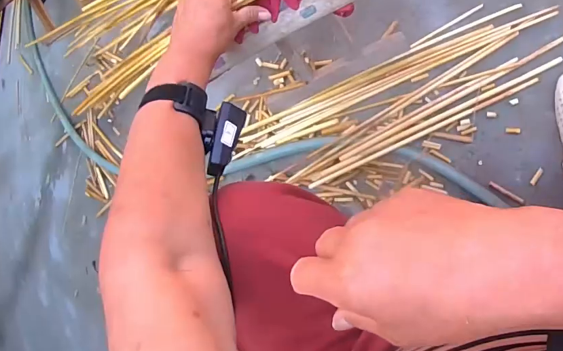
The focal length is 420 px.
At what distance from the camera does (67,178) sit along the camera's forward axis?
1.114 metres

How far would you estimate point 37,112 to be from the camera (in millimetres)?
1177

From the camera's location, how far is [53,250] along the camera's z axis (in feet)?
3.841

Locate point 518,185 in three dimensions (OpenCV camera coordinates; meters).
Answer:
(0.394, 0.021, 0.621)

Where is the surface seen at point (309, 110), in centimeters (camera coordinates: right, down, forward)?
(5.0, -11.8, 75.6)

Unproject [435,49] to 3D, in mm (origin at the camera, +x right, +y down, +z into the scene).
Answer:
(254, -214, 649)

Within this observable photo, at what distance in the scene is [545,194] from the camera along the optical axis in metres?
0.606

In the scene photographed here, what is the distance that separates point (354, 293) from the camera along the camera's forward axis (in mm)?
184

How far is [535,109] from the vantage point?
23.42 inches

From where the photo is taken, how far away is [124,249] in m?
0.279

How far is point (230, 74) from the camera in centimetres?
83.8

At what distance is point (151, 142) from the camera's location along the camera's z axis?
33.6 centimetres
